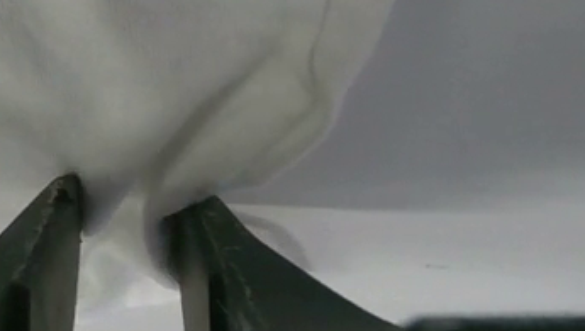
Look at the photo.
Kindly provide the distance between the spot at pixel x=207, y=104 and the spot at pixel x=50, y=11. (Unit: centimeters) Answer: ~3.1 centimeters
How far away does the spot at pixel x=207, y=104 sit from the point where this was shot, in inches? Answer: Estimated at 4.7 inches.
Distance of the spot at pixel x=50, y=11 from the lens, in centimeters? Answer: About 10.0 centimeters from the camera.
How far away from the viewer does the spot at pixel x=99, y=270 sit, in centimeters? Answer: 17.9 centimeters, roughly.
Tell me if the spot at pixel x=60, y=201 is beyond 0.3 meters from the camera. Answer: no
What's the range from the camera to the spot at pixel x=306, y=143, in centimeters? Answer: 13.0 centimeters from the camera.
